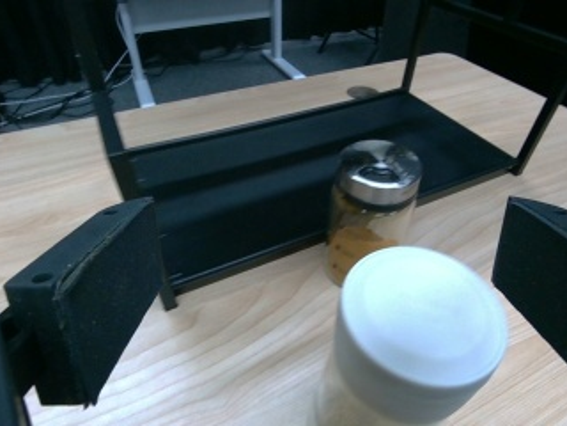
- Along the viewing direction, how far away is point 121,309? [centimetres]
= 8
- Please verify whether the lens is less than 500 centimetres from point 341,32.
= Yes.
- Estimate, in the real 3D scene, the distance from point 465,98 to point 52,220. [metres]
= 0.56
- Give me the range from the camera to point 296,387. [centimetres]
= 22
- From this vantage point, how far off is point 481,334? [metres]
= 0.11
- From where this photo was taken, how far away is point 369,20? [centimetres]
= 302
